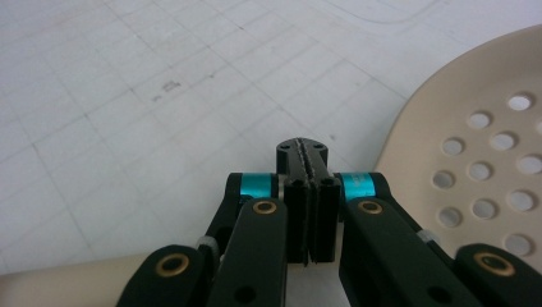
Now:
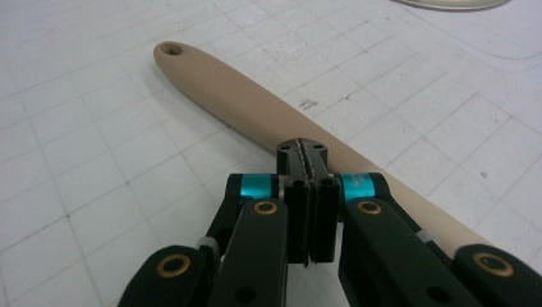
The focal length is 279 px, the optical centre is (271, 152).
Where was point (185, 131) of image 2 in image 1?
[43, 123]
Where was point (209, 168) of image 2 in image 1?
[59, 156]
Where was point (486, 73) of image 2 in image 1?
[358, 39]
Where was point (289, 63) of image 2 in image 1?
[161, 47]
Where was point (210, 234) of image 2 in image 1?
on the gripper
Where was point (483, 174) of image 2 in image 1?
[333, 137]
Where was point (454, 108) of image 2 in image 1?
[318, 75]
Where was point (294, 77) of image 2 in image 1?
[163, 60]
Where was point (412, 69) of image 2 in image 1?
[284, 41]
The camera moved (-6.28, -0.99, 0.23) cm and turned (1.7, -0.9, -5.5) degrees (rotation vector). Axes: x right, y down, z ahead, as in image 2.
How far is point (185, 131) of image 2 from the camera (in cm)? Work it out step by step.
Same point in image 1: (43, 123)
Lens distortion: small
Corrected for the turn = (43, 123) rotated by (-1.7, 0.9, 5.5) degrees = (54, 111)
Parallax in x = 54 - 185 = -131 px
Pixels from centre = 54 - 271 = -217 px
Depth = (focal length * move right - pixels from centre * move ahead) / parallax = (279 * (-6.28) - (-217) * 0.23) / (-131) = (-1752.12 - (-49.91)) / (-131) = -1702.21 / (-131) = 13.0 cm
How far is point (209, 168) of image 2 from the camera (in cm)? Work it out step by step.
Same point in image 1: (59, 156)
Lens distortion: small
Corrected for the turn = (59, 156) rotated by (-1.7, 0.9, 5.5) degrees = (66, 144)
Parallax in x = 66 - 209 = -143 px
Pixels from centre = 66 - 271 = -205 px
Depth = (focal length * move right - pixels from centre * move ahead) / parallax = (279 * (-6.28) - (-205) * 0.23) / (-143) = (-1752.12 - (-47.15)) / (-143) = -1704.97 / (-143) = 11.9 cm
